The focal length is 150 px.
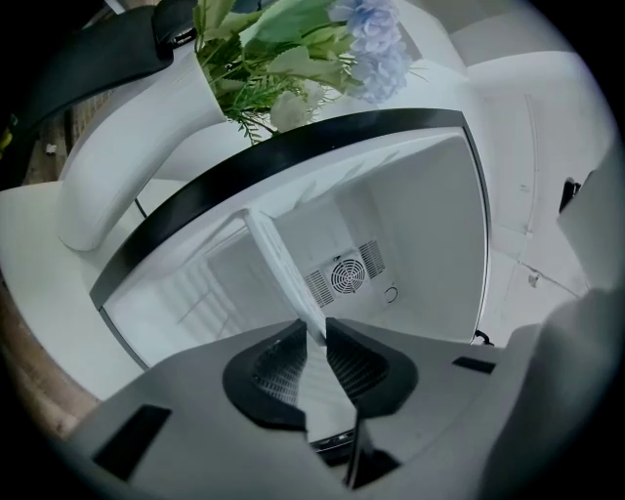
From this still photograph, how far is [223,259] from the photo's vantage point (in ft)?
0.816

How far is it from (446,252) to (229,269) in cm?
38.0

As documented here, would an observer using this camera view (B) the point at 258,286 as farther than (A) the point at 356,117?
Yes

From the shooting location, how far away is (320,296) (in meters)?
0.315

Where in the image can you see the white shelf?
(283, 270)

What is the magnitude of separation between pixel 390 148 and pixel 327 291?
0.935 feet

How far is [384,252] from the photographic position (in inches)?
12.78

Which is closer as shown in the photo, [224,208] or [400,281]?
[224,208]

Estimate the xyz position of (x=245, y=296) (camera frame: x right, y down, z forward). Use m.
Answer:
(-0.136, 0.098, 0.269)

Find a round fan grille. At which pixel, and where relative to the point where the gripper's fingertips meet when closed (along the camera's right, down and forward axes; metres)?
(345,275), offset (0.061, 0.010, 0.206)

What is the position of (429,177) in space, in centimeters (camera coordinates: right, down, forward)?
(15.6, -9.5, 15.9)

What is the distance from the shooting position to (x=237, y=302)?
0.874 ft

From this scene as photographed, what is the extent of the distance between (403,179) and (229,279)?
0.354 metres

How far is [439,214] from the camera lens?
17.3 cm

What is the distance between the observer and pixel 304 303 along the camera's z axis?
100mm

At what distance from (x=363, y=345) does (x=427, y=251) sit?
0.247 meters

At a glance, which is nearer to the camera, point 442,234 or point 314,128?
point 314,128

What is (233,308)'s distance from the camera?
262 millimetres

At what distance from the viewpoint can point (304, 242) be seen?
287 mm
